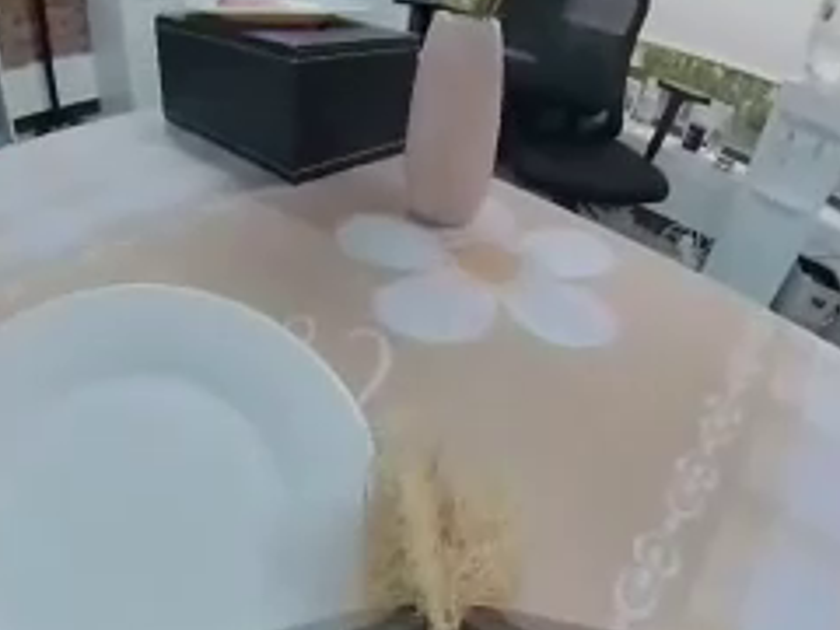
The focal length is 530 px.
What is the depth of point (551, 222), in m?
0.36
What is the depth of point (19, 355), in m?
0.14
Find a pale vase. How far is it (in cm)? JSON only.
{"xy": [460, 61], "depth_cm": 27.4}
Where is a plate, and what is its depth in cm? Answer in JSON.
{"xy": [141, 488], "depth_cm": 14.8}
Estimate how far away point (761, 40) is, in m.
1.85
